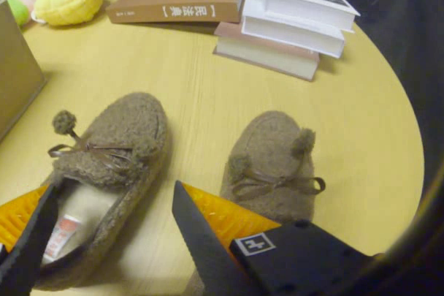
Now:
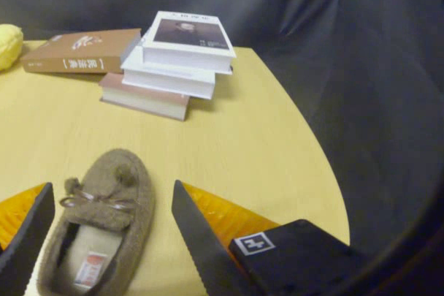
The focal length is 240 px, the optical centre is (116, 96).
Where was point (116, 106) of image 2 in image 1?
[235, 60]
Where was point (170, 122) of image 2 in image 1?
[298, 82]
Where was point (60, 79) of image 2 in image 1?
[158, 30]
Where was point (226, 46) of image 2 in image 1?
[343, 3]
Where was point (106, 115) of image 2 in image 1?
[227, 71]
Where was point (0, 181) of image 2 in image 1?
hidden
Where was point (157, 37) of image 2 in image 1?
out of view
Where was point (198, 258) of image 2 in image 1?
on the gripper
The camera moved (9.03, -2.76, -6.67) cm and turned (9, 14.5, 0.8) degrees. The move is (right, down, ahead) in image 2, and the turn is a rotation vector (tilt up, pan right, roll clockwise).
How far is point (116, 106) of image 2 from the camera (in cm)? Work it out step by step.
Same point in image 1: (235, 60)
Lens distortion: too large to triangulate
Depth by eye ≈ 42.5 cm
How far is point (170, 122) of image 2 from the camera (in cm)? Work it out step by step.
Same point in image 1: (298, 82)
Lens distortion: too large to triangulate
Depth by eye ≈ 37.8 cm
